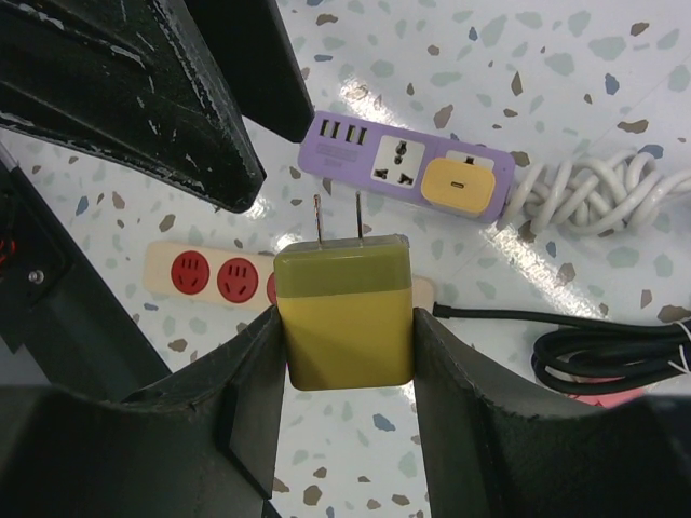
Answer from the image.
Quick one: depth of the spot at pixel 214,383 in metres? -> around 0.081 m
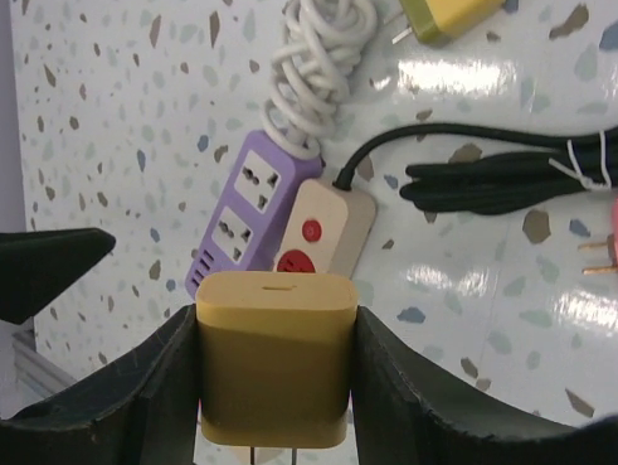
Quick one: depth of the spot at pixel 121,243 in metres? -> around 0.516 m
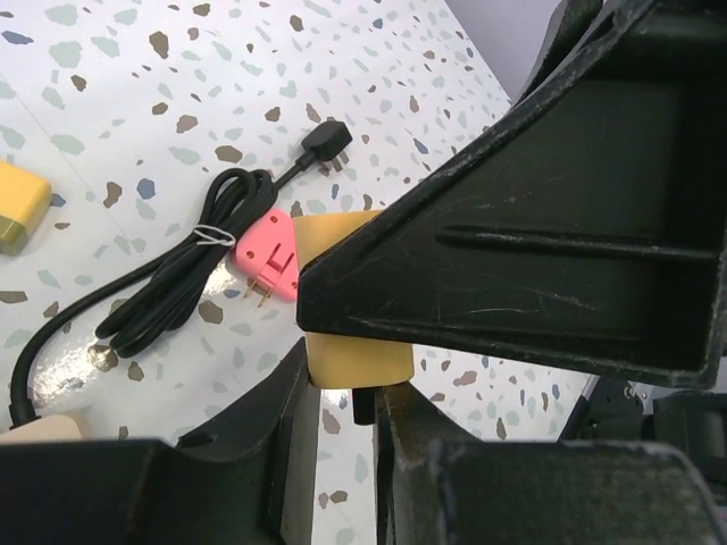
Quick one: depth of the spot at pixel 606,299 in metres? -> around 0.090 m
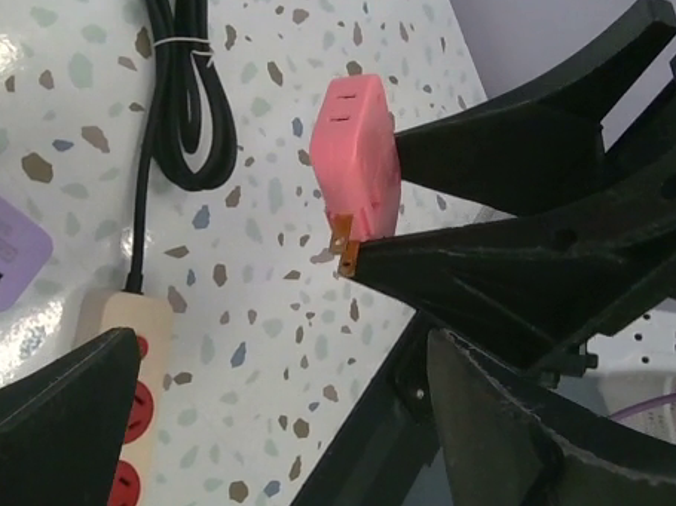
Quick one: depth of the spot at pixel 496,162 in metres? -> around 0.246 m
